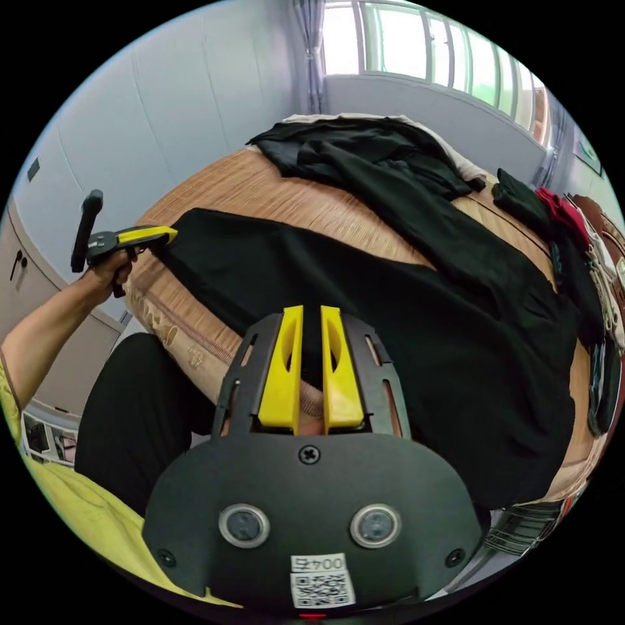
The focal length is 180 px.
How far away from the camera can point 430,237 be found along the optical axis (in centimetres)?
27.4

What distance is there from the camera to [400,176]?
1.084ft

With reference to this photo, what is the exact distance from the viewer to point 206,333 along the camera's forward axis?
8.92 inches

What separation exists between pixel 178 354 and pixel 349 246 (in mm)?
312

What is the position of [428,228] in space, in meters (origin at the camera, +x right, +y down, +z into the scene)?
(0.221, -0.168, 0.285)

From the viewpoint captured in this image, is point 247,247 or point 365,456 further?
point 247,247

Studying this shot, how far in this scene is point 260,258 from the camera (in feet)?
0.913

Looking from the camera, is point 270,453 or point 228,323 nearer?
point 270,453

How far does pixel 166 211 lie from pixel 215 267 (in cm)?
42.2

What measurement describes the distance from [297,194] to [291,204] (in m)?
0.053

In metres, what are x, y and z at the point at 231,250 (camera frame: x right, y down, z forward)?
(-0.149, -0.117, 0.293)

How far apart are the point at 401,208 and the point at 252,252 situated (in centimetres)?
29.5

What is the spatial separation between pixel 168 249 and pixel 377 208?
45.7 centimetres

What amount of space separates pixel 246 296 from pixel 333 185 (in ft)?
1.192

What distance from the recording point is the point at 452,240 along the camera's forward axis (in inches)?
10.83

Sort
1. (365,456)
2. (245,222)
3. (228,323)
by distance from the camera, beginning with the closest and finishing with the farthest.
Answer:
1. (365,456)
2. (228,323)
3. (245,222)

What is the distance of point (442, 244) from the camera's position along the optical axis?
26.8 cm

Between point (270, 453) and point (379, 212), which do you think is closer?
point (270, 453)

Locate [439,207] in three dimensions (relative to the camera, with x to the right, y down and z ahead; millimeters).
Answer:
(288, -249, 315)

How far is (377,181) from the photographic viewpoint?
323 mm

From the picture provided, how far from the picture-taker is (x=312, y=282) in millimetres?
242

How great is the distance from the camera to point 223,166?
534 mm

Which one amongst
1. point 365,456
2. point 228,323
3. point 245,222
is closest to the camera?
point 365,456
